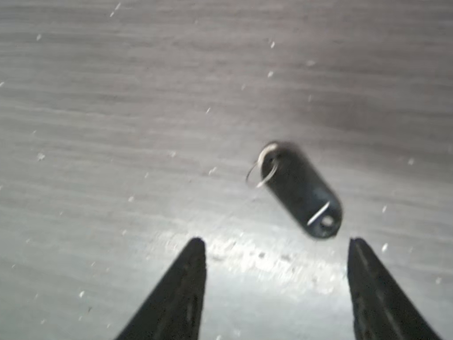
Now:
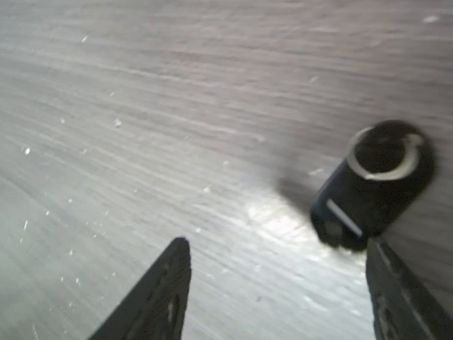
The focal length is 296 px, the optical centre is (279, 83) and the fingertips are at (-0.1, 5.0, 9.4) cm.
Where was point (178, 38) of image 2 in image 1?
[103, 83]
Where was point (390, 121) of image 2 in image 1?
[256, 134]
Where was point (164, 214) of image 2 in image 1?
[93, 227]
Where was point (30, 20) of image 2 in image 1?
out of view
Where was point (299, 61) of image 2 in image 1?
[198, 99]
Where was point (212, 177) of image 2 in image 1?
[136, 188]
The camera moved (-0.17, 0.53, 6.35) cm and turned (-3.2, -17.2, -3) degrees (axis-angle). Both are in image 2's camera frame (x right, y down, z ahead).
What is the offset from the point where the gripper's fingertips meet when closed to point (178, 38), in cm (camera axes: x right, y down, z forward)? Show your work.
In image 1: (103, 83)
Lens distortion: small
Without the rotation = (103, 83) rotated by (3.2, 17.2, 3) degrees = (208, 61)
Shift in x = 208 - 178 = 30 px
Pixels from centre = 208 - 279 = -71 px
Depth = (focal length · move right - pixels from centre · move ahead) / shift = (296 · (-0.17) - (-71) · 6.35) / 30 = (-50.32 - (-450.85)) / 30 = 400.53 / 30 = 13.4 cm
Right of the camera = (x - centre x) · depth / focal length = (178 - 279) · 13.4 / 296 = -4.6 cm
Down from the camera = (y - centre y) · depth / focal length = (38 - 83) · 13.4 / 296 = -2.0 cm
Offset = (right, down, depth) - fingertips = (-4.6, -2.0, 13.4) - (-0.1, 5.0, 9.4) = (-4.5, -7.0, 4.0) cm
Is that point where the fingertips would close? no
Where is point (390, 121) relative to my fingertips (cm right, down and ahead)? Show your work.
In image 1: (256, 134)
Lens distortion: small
Without the rotation = (256, 134) rotated by (3.2, 17.2, 3) degrees = (344, 119)
Shift in x = 344 - 390 = -46 px
Pixels from centre = 344 - 279 = 65 px
Depth = (focal length · move right - pixels from centre · move ahead) / shift = (296 · (-0.17) - 65 · 6.35) / (-46) = (-50.32 - 412.75) / (-46) = -463.07 / (-46) = 10.1 cm
Right of the camera = (x - centre x) · depth / focal length = (390 - 279) · 10.1 / 296 = 3.8 cm
Down from the camera = (y - centre y) · depth / focal length = (121 - 83) · 10.1 / 296 = 1.3 cm
Offset = (right, down, depth) - fingertips = (3.8, 1.3, 10.1) - (-0.1, 5.0, 9.4) = (3.9, -3.7, 0.7) cm
Is that point where the fingertips would close? no
